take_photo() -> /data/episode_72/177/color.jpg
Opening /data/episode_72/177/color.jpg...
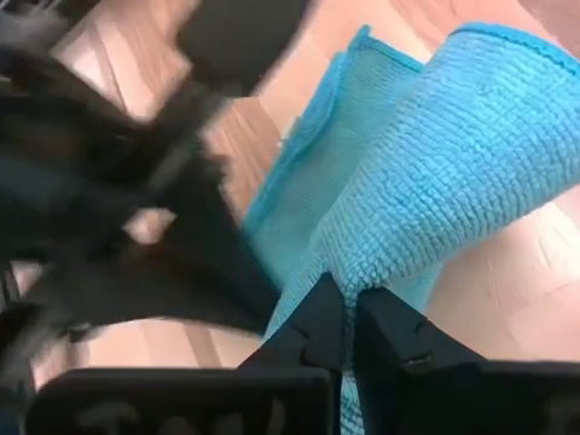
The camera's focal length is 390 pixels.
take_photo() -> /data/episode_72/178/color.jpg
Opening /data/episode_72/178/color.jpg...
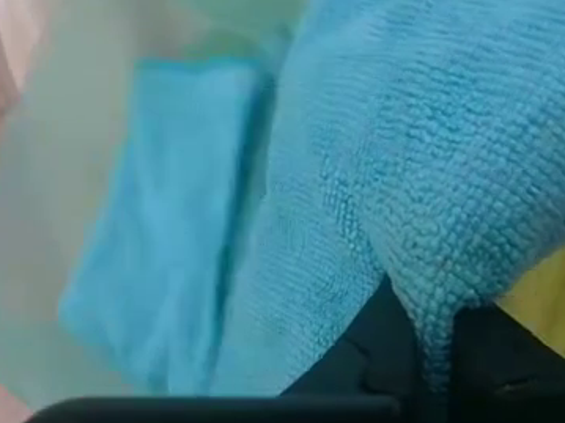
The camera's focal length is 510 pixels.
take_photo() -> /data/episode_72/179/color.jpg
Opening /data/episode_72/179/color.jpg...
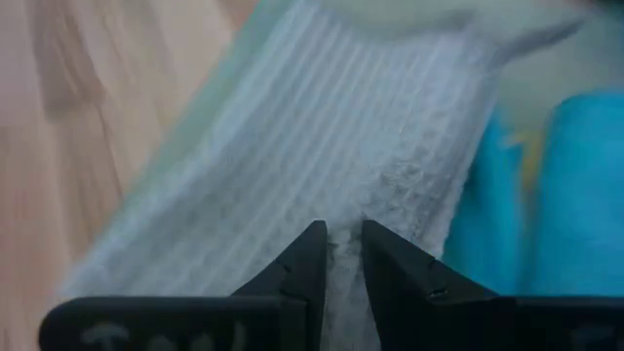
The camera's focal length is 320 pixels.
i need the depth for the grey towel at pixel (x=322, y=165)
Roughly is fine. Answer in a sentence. The camera's distance to the grey towel at pixel (x=322, y=165) comes out to 17 centimeters.
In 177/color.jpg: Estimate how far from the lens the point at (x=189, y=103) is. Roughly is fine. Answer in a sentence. Relative to the camera, the point at (x=189, y=103) sits at a depth of 12 centimeters.
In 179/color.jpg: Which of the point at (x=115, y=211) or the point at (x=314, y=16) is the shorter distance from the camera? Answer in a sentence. Looking at the point at (x=115, y=211) and the point at (x=314, y=16), the camera sits closer to the point at (x=115, y=211).
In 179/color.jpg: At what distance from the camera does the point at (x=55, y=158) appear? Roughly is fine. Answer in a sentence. Relative to the camera, the point at (x=55, y=158) sits at a depth of 19 centimeters.
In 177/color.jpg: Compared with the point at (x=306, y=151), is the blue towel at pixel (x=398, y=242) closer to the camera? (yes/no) yes
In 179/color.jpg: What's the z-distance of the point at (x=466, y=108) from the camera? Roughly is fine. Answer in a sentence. The camera sees the point at (x=466, y=108) at a depth of 16 centimeters.
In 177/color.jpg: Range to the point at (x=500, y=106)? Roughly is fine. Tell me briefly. The point at (x=500, y=106) is at a depth of 9 centimeters.
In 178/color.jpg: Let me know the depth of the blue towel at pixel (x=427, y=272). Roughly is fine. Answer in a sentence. From the lens, the blue towel at pixel (x=427, y=272) is about 8 centimeters away.
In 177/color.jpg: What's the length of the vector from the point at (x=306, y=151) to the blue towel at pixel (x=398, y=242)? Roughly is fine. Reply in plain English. Straight-line distance, the point at (x=306, y=151) to the blue towel at pixel (x=398, y=242): 12 centimeters.
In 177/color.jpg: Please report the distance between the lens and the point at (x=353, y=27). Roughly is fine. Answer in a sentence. Seen from the camera, the point at (x=353, y=27) lies at a depth of 22 centimeters.
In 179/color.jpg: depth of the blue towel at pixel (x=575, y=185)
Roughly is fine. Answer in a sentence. Relative to the camera, the blue towel at pixel (x=575, y=185) sits at a depth of 12 centimeters.
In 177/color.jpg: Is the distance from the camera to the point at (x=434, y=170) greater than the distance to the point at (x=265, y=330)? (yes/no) no
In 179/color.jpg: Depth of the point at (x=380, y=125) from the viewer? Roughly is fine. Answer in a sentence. The camera is separated from the point at (x=380, y=125) by 17 centimeters.
